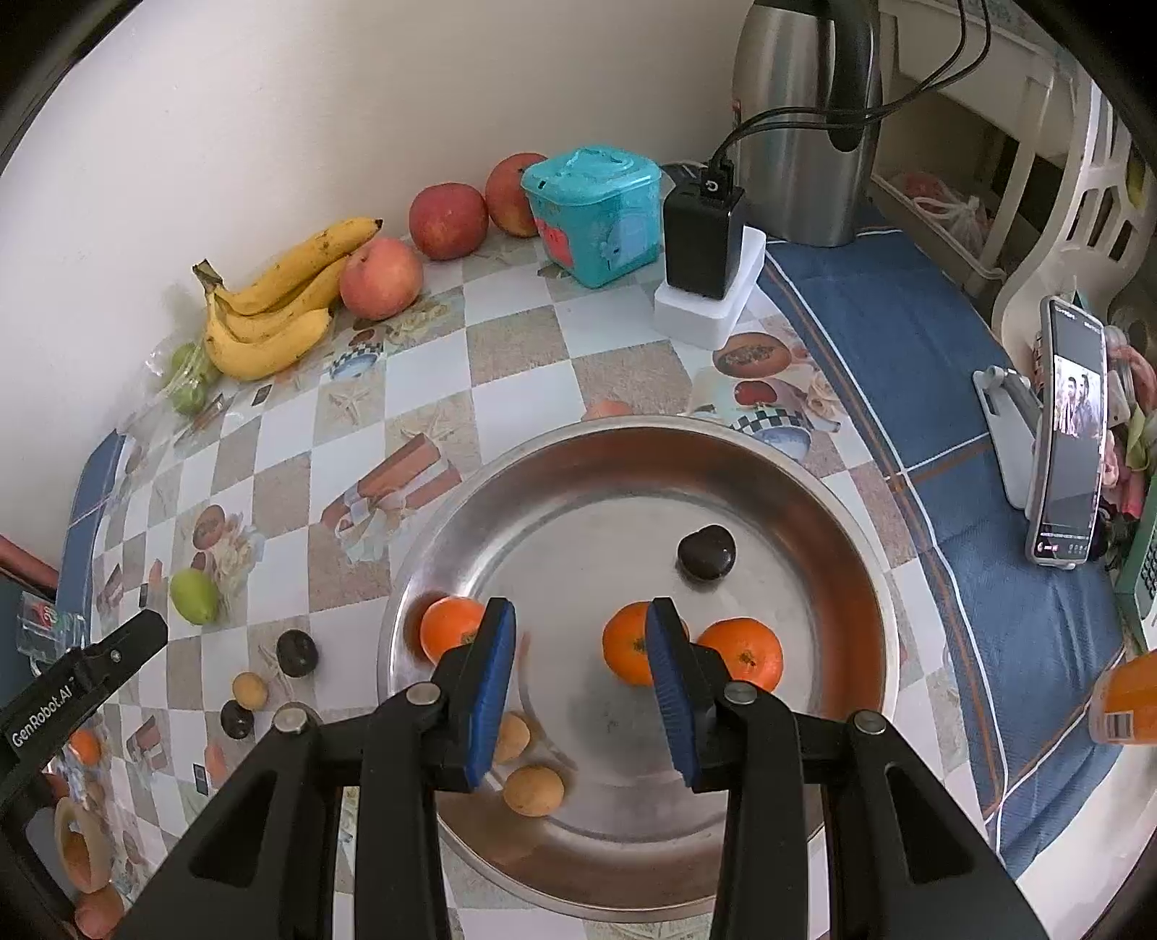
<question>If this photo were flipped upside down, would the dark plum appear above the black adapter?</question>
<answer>Yes</answer>
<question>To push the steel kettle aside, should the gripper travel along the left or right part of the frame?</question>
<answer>Right</answer>
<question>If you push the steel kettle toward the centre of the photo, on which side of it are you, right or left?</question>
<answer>Right</answer>
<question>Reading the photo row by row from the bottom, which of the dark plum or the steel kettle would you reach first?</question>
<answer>The dark plum</answer>
